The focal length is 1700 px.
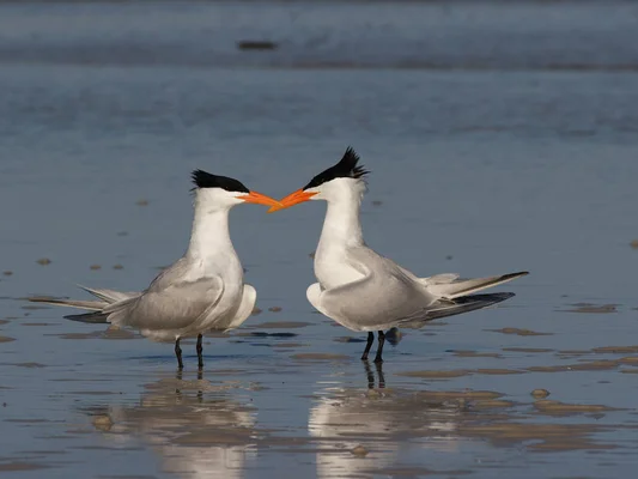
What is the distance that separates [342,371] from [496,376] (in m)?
1.01

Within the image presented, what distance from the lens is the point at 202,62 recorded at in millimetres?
37565

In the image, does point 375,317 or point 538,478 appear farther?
point 375,317

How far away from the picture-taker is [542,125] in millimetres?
25137

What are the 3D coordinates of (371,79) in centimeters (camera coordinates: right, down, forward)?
(102, -311, 3316)

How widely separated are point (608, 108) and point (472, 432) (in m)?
19.1

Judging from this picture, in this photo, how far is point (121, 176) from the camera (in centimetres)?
1978

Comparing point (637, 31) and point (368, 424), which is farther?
point (637, 31)

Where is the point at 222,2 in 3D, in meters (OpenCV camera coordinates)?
(-3.75, -9.14, 65.88)

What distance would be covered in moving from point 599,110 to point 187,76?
1007 centimetres

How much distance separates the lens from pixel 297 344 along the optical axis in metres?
11.8

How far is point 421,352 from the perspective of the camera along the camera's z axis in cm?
1170

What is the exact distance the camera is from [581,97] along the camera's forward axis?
29.3 meters

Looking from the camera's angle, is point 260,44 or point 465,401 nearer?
point 465,401

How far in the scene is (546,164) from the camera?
20856 millimetres

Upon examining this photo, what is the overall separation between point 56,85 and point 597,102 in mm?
10053

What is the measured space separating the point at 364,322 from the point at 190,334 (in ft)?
3.79

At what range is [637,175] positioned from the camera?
19.8 metres

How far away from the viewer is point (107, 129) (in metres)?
24.7

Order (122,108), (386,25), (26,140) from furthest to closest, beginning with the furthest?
(386,25) → (122,108) → (26,140)

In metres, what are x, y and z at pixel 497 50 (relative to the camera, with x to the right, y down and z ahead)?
(4.13, -4.37, 39.46)

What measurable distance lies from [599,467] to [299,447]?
150 cm

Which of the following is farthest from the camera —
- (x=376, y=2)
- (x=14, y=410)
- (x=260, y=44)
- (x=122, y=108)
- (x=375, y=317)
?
(x=376, y=2)
